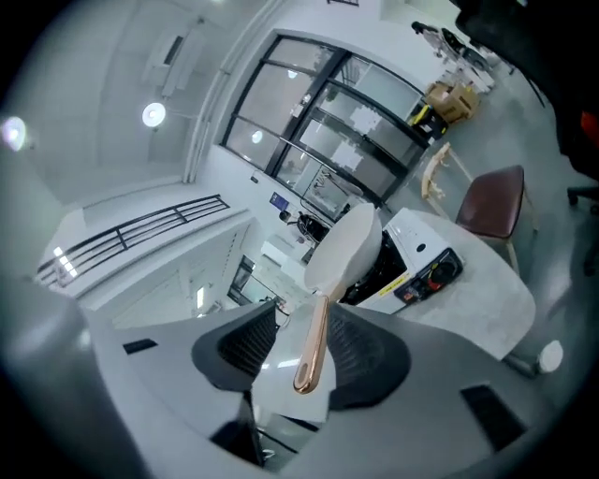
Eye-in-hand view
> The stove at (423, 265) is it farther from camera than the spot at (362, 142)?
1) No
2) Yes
1
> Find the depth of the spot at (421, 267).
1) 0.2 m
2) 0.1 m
1
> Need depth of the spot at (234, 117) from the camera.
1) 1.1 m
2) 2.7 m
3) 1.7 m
2
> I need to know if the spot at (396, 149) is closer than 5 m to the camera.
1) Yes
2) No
1
